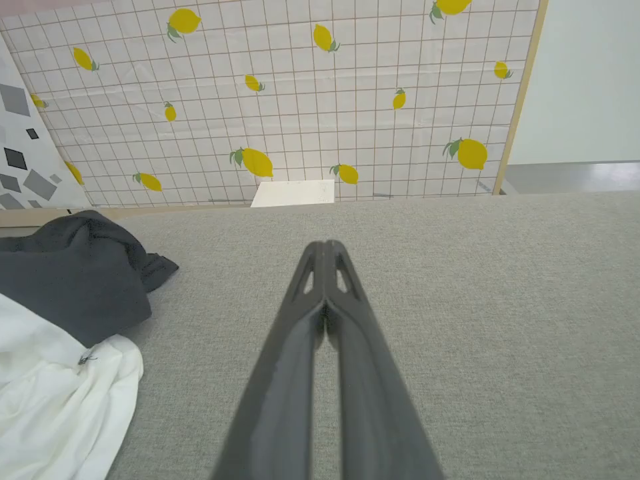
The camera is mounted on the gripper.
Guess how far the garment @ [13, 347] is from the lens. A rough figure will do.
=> 20cm.
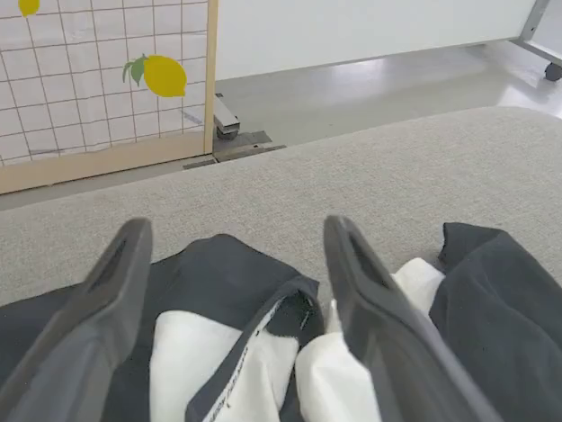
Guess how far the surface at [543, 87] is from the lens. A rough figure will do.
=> 148cm.
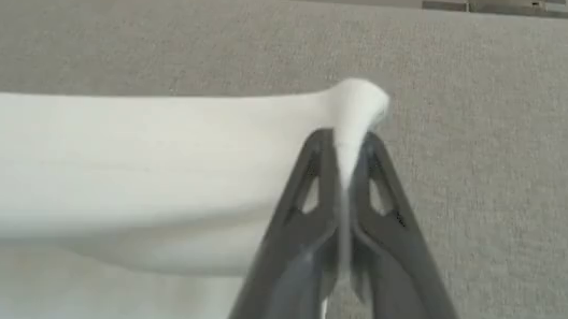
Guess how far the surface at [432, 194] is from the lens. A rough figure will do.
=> 24cm.
